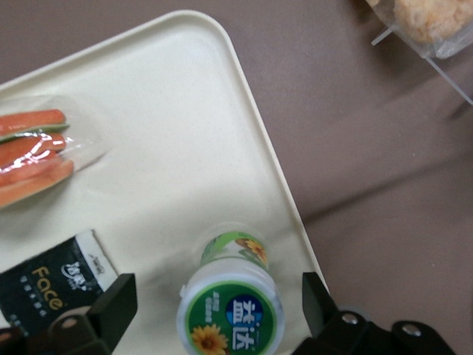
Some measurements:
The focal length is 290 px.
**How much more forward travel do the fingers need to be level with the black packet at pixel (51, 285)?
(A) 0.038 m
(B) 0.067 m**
A

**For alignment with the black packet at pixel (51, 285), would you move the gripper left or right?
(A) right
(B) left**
B

